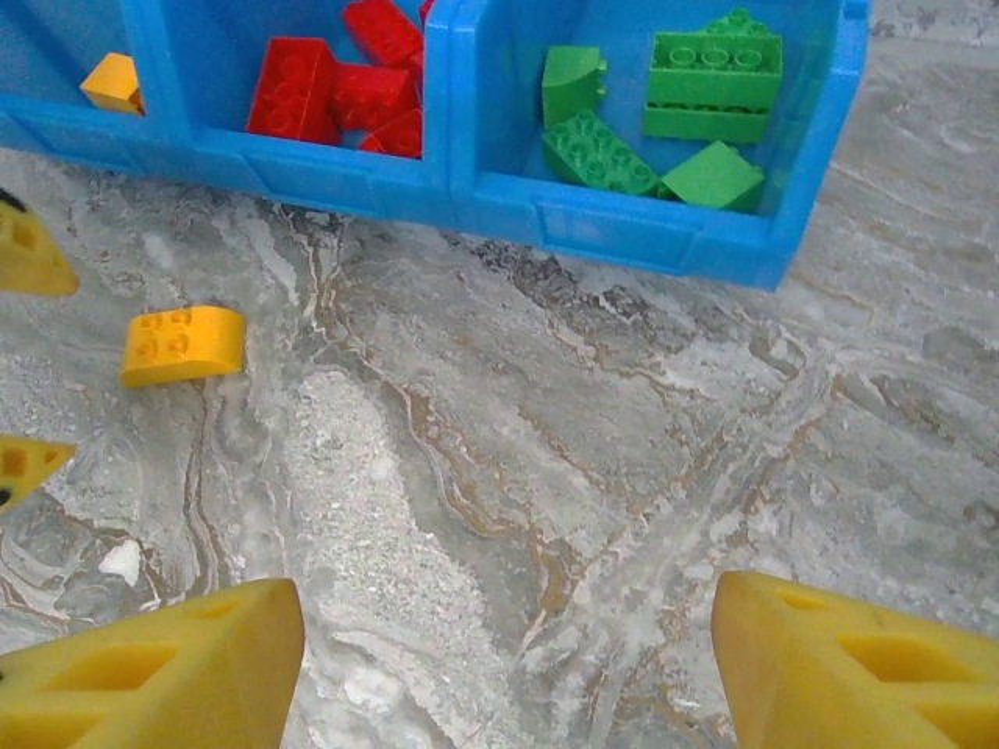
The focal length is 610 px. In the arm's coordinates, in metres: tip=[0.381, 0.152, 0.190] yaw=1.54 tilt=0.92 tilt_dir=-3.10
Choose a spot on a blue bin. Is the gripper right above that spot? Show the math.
Blue bin: pixel (625, 219)
Where the gripper would land: (554, 656)
Offset right in the picture ~ 0.043 m
Offset up in the picture ~ 0.168 m
Picture right, in the arm's axes = (cos(yaw), sin(yaw)) = (cos(1.54), sin(1.54)) = (0.031, 1.000)
Picture up, in the arm's axes = (-sin(yaw), cos(yaw)) = (-1.000, 0.031)
Move = offset right * picture right + offset up * picture up = 0.043 * (0.031, 1.000) + 0.168 * (-1.000, 0.031) = (-0.167, 0.048) m
Target = tip + move = (0.381, 0.152) + (-0.167, 0.048) = (0.214, 0.200) m
Length of the move = sqrt((-0.167)**2 + 0.048**2) = 0.174 m
Lined up (within 0.02 m)? 0.174 >= 0.02, so no
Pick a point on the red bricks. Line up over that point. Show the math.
Red bricks: pixel (336, 86)
Where the gripper would land: (554, 656)
Offset right in the picture ~ -0.104 m
Offset up in the picture ~ 0.293 m
Picture right, in the arm's axes = (cos(yaw), sin(yaw)) = (cos(1.54), sin(1.54)) = (0.031, 1.000)
Picture up, in the arm's axes = (-sin(yaw), cos(yaw)) = (-1.000, 0.031)
Move = offset right * picture right + offset up * picture up = -0.104 * (0.031, 1.000) + 0.293 * (-1.000, 0.031) = (-0.296, -0.095) m
Target = tip + move = (0.381, 0.152) + (-0.296, -0.095) = (0.085, 0.057) m
Length of the move = sqrt((-0.296)**2 + (-0.095)**2) = 0.311 m
Lined up before moving (within 0.02 m)? 0.311 >= 0.02, so no
